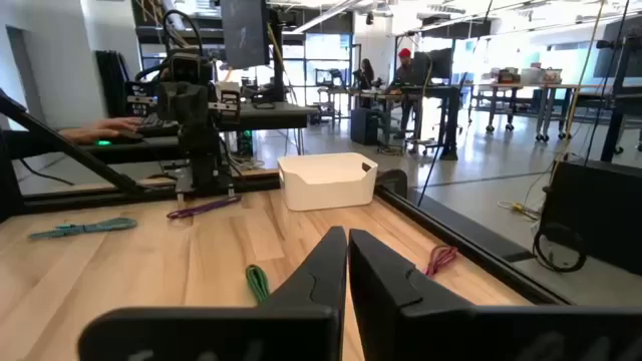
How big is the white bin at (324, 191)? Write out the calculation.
Actual size ~ 19.0 cm
Edge pixels: (281, 184), (375, 178)
Size in the image = sqrt((375 - 281)**2 + (184 - 178)**2) = 94 px
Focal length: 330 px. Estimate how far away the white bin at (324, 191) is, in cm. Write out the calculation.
Depth = focal length * actual size / size in the image = 330 * 19.0 / 94 = 66.7 cm
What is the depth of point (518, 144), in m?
4.898
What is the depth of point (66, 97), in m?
4.862
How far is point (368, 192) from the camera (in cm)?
67.0
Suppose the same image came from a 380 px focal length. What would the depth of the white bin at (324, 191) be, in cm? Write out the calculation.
Depth = focal length * actual size / size in the image = 380 * 19.0 / 94 = 76.8 cm
